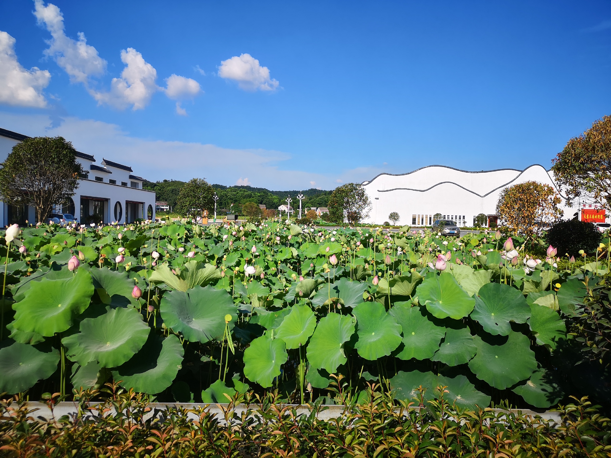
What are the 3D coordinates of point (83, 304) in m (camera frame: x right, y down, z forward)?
(-0.95, 0.32, 1.51)

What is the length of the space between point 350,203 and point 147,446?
34021 mm

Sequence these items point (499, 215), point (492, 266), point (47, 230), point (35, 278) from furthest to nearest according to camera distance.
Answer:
point (499, 215)
point (47, 230)
point (492, 266)
point (35, 278)

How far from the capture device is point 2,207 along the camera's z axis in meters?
18.9

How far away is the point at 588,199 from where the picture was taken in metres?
11.4

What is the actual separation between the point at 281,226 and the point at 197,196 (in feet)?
59.6

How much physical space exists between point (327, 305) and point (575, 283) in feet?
4.46

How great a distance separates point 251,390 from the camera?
6.14ft

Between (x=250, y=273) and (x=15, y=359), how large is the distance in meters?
1.29

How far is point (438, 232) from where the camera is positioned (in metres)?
7.64

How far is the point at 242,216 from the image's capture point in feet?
194

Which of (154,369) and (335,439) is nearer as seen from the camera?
(335,439)

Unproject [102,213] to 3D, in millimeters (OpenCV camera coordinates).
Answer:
(-15332, -1142, 26547)

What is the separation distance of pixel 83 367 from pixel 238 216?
189 feet

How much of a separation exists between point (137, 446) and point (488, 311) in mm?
1666

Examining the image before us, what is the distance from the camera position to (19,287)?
1.79 meters

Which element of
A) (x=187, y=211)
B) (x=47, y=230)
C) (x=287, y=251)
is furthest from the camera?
(x=187, y=211)

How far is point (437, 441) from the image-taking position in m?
1.20

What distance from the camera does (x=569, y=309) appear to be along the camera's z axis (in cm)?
172

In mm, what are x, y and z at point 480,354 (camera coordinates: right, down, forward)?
(855, 613, 1720)

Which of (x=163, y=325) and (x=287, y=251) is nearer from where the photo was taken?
(x=163, y=325)

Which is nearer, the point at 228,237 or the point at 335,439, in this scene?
the point at 335,439

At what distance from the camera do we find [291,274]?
387 centimetres
